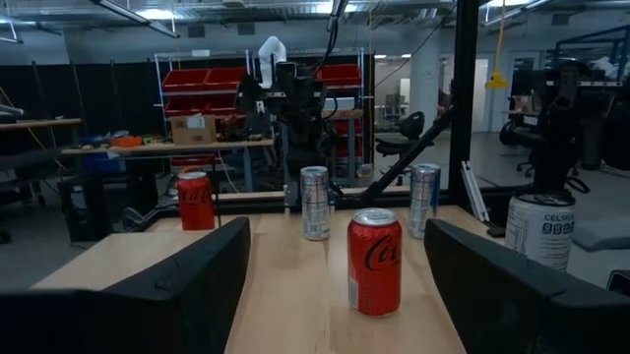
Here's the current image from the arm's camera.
> how much further does the gripper need to advance to be level with the red can at (375,231)
22.1 cm.
> Need the left-right offset of the white can at (541,214) wrt the fingertips.
Right 20.9 cm.
> How far do I need to slide sideways to line up with the red can at (375,231)?
Right 5.5 cm.
> What forward advance puts the fingertips level with the white can at (541,214)?
18.3 cm.
